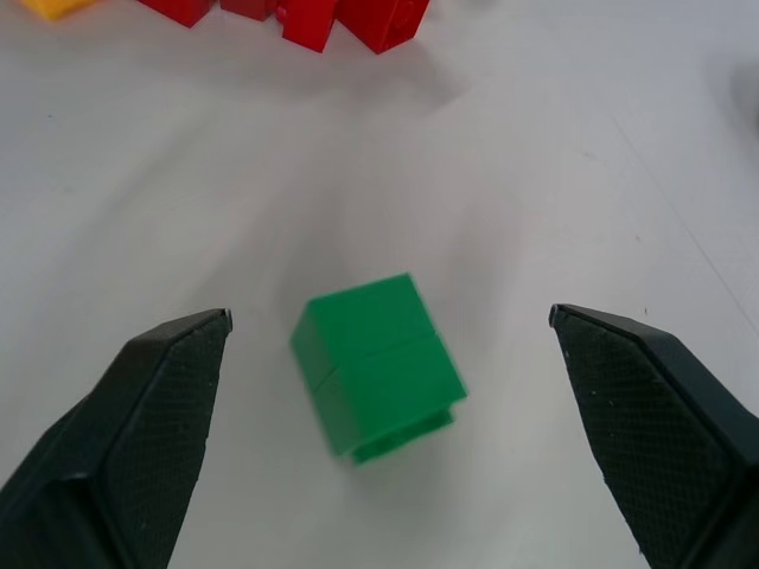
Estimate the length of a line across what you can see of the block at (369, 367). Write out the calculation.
Actual size ≈ 4.1 cm
Edges: (310, 391), (441, 339)
Size in the image = sqrt((441 - 310)^2 + (391 - 339)^2) = 141 px
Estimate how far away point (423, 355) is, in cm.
12.6
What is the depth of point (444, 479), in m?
0.138
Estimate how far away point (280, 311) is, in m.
0.151
